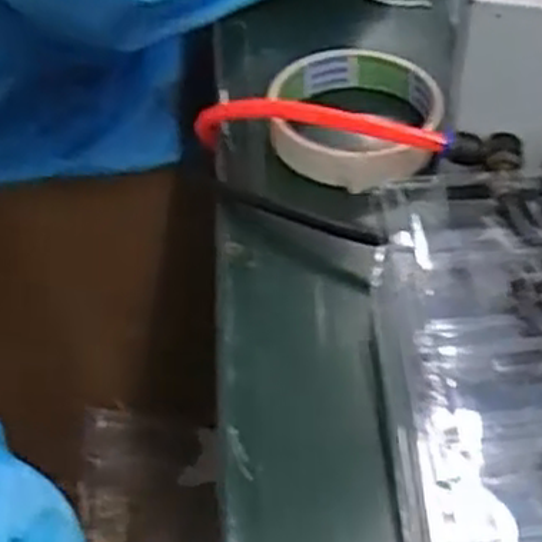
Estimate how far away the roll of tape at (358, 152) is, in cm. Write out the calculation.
Edges: (268, 123), (442, 123)
Actual size ~ 8.6 cm
Apparent size = 442 - 268 = 174 px
Focal length ~ 970 px
Depth = focal length * actual size / apparent size = 970 * 8.6 / 174 = 47.9 cm
